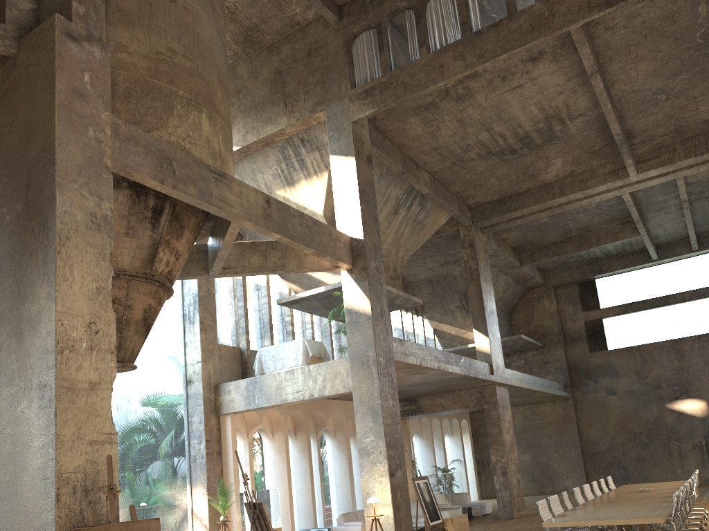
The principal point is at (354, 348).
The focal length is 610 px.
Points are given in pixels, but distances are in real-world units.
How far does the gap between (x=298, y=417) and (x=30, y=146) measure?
11.4 metres

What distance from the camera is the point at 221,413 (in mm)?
14017

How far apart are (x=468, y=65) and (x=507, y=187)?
685 centimetres

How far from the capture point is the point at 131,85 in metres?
8.30

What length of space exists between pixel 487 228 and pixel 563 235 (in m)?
4.45

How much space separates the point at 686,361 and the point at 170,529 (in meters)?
39.1

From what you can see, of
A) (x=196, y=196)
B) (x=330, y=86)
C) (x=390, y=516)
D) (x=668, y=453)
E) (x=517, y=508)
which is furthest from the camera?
(x=668, y=453)

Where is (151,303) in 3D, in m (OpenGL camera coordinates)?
(-3.11, 0.67, -9.32)

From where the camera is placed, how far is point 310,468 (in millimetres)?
16250

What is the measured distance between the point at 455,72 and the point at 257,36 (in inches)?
200

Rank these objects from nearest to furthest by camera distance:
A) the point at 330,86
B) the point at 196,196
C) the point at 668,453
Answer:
the point at 196,196
the point at 330,86
the point at 668,453

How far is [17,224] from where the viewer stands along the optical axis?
5.92 m

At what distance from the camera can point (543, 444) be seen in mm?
25806

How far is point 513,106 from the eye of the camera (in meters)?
13.6

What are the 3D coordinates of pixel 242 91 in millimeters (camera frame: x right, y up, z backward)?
(-2635, 6042, -14338)

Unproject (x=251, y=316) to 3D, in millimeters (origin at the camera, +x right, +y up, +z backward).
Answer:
(-6032, 1842, -35697)

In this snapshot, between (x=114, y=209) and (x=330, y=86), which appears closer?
(x=114, y=209)

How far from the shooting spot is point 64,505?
16.8 feet

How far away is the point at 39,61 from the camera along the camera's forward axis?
19.9ft

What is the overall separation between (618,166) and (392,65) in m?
7.71

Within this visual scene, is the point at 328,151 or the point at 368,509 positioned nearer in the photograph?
the point at 368,509

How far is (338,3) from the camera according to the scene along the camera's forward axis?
512 inches

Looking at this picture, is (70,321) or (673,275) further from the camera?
(673,275)
